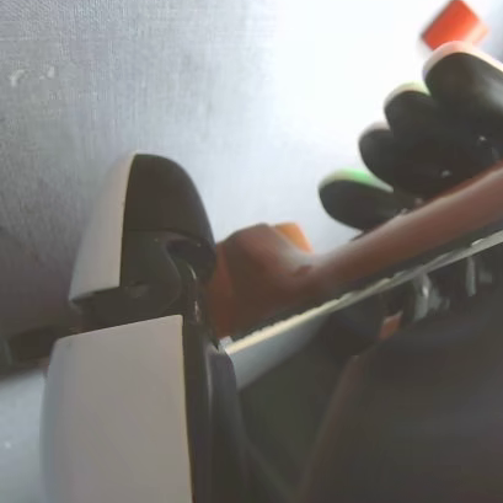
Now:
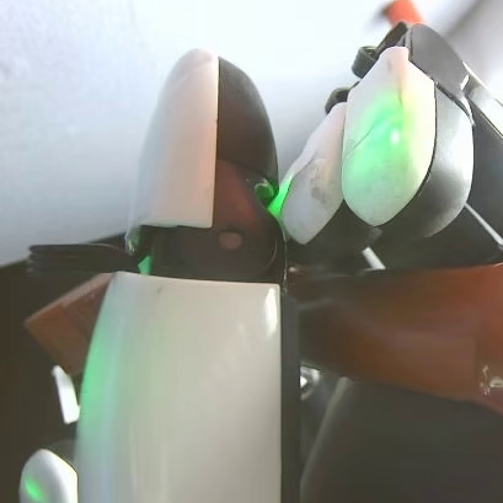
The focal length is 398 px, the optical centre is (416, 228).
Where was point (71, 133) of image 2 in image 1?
[6, 457]
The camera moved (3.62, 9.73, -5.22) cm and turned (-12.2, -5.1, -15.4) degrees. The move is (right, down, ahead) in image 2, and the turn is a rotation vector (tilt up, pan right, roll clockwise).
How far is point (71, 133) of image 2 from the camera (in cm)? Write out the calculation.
In image 1: (6, 457)
Lens distortion: too large to triangulate
Depth by eye ≈ 32.8 cm
